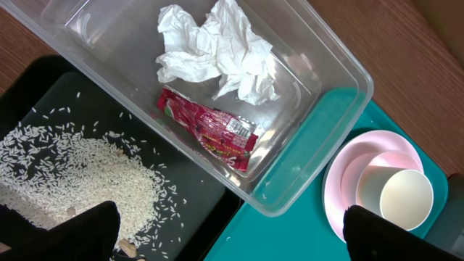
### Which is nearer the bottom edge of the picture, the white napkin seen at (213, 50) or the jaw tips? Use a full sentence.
The jaw tips are nearer the bottom of the picture than the white napkin seen at (213, 50).

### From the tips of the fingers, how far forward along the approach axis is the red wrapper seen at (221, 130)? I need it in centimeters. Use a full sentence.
Along where the gripper points, the separation between its tips and the red wrapper seen at (221, 130) is 20.3 cm.

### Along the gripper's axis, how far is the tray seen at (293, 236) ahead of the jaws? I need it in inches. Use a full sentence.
To be level with the tray seen at (293, 236), the gripper must still advance 7.0 in.

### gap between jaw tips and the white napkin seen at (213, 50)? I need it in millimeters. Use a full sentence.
The white napkin seen at (213, 50) is located 209 mm from the end effector's fingertips.

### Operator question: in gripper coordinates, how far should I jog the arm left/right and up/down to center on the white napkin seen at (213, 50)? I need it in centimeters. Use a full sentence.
To center the white napkin seen at (213, 50) on the tool axis, the gripper moves 2.2 cm to the left and 3.8 cm up.

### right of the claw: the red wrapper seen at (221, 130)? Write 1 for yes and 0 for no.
0

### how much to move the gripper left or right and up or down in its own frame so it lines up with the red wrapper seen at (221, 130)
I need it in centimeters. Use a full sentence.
Aligning the claw with the red wrapper seen at (221, 130) in the gripper's frame takes 1.5 cm to the left and 6.1 cm down.

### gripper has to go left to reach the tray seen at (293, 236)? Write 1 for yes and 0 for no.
0

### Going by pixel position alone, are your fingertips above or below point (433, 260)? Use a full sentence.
The fingertips appear above point (433, 260) in the shot.

